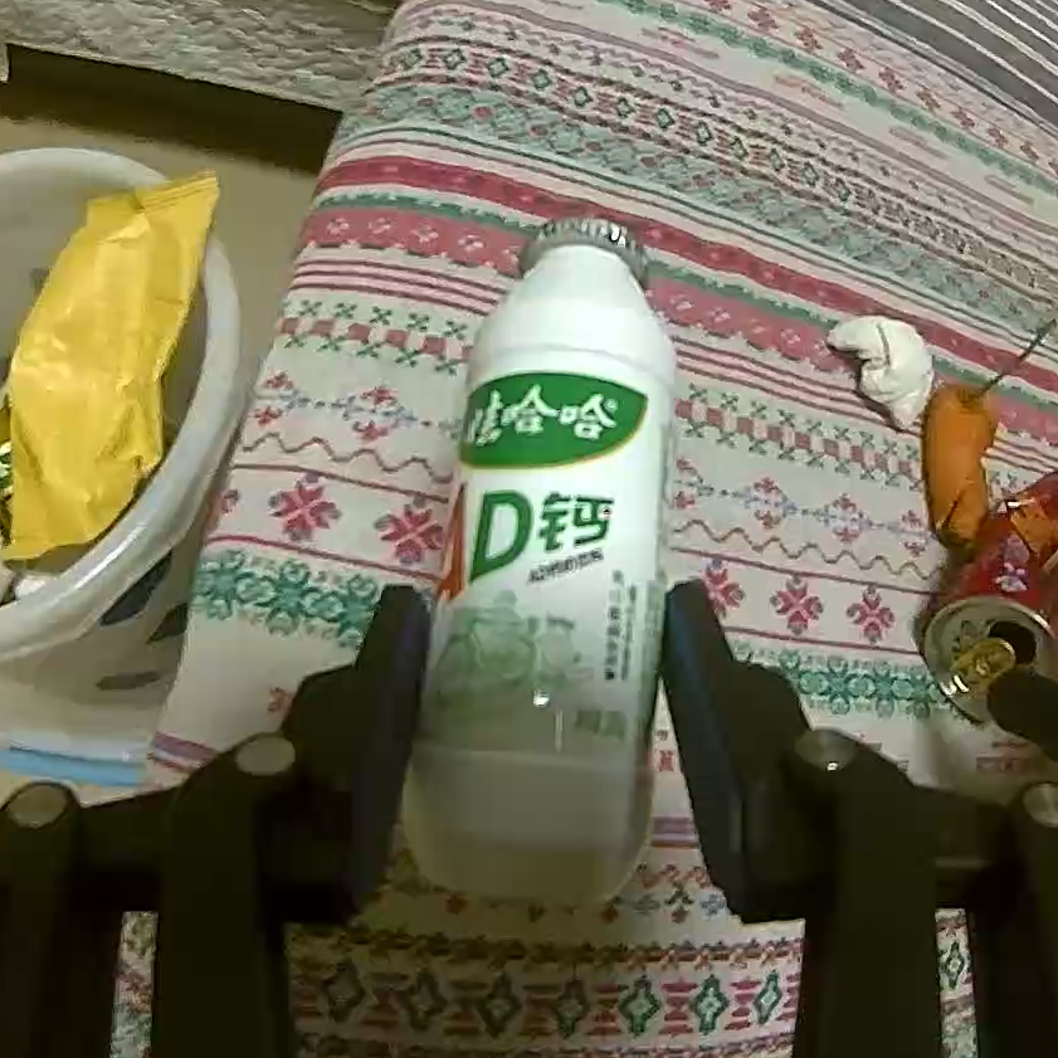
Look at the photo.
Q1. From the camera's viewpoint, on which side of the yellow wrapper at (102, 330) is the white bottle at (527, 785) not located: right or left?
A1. left

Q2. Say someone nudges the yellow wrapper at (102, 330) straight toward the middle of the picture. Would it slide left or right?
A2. right

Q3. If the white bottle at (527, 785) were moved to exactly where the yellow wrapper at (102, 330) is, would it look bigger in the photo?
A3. no

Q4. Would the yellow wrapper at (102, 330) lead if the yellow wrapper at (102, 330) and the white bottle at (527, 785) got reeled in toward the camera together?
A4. no

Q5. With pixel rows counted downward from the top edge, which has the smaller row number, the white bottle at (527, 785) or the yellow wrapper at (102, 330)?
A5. the yellow wrapper

